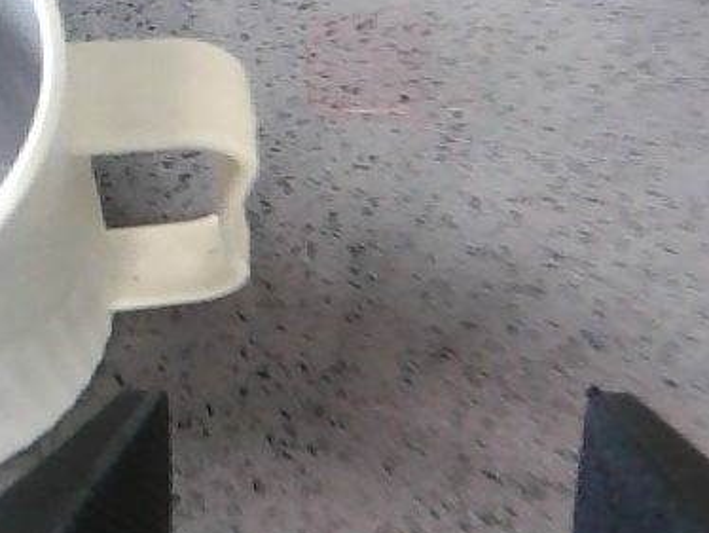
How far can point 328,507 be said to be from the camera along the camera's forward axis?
0.210 meters

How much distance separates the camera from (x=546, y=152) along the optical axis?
0.250 metres

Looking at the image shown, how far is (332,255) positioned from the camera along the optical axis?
232mm

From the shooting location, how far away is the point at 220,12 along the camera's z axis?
0.254 metres

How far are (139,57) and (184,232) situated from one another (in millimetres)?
70

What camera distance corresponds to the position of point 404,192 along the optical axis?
241 mm

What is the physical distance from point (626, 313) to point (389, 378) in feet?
0.210

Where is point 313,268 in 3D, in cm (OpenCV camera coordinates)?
(-1.0, 0.0, 23.0)

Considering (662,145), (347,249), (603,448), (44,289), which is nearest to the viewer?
(603,448)

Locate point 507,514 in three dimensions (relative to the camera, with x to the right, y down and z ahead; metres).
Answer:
(0.035, 0.056, 0.214)

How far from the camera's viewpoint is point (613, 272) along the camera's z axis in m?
0.240

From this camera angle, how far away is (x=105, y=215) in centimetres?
22.7

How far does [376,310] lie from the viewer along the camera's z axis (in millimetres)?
228

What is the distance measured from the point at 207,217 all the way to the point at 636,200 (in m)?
0.114

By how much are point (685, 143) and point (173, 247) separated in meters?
0.144

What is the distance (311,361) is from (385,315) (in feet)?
0.071

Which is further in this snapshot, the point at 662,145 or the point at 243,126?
the point at 662,145

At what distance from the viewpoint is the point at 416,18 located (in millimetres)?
261

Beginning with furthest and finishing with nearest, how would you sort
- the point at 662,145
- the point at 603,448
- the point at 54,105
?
the point at 662,145 → the point at 54,105 → the point at 603,448

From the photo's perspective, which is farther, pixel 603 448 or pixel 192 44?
pixel 192 44

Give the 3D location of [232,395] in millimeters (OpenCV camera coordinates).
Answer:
(-28, 30, 216)

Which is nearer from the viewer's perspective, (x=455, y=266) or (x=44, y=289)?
(x=44, y=289)

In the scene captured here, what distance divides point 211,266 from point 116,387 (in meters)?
0.035
